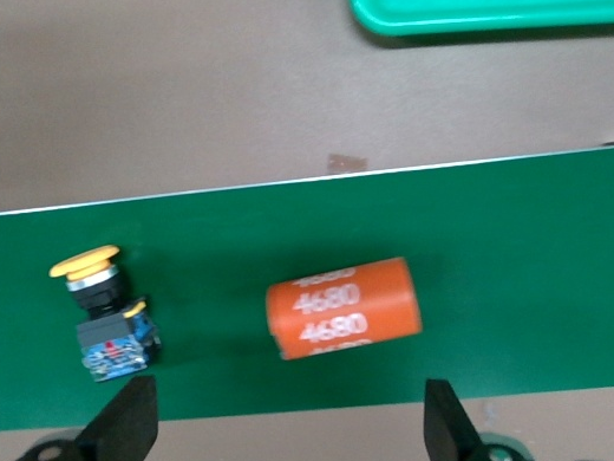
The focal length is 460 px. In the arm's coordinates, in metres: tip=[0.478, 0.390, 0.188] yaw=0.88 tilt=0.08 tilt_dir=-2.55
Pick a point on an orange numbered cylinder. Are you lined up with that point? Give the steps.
Orange numbered cylinder: at (344, 305)
Where the gripper would land: (311, 335)
Error right in the image: about 0.016 m
Error up in the image: about 0.015 m
Image right, in the arm's axes = (cos(yaw), sin(yaw)) = (cos(0.88), sin(0.88)) = (0.637, 0.771)
Image up, in the arm's axes = (-sin(yaw), cos(yaw)) = (-0.771, 0.637)
Move = error right * image right + error up * image up = 0.016 * (0.637, 0.771) + 0.015 * (-0.771, 0.637) = (-0.001, 0.022) m
Goal = tip + move = (0.478, 0.390) + (-0.001, 0.022) = (0.477, 0.412) m
Distance to move = sqrt((-0.001)^2 + 0.022^2) = 0.022 m
Lined up (within 0.02 m)? 0.022 >= 0.02, so no
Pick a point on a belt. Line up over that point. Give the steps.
Belt: at (536, 246)
Where the gripper would land: (311, 335)
Error right in the image: about 0.131 m
Error up in the image: about 0.034 m
Image right, in the arm's axes = (cos(yaw), sin(yaw)) = (cos(0.88), sin(0.88)) = (0.637, 0.771)
Image up, in the arm's axes = (-sin(yaw), cos(yaw)) = (-0.771, 0.637)
Move = error right * image right + error up * image up = 0.131 * (0.637, 0.771) + 0.034 * (-0.771, 0.637) = (0.057, 0.123) m
Goal = tip + move = (0.478, 0.390) + (0.057, 0.123) = (0.535, 0.513) m
Distance to move = sqrt(0.057^2 + 0.123^2) = 0.136 m
Lined up to begin with (within 0.02 m)? 0.136 >= 0.02, so no
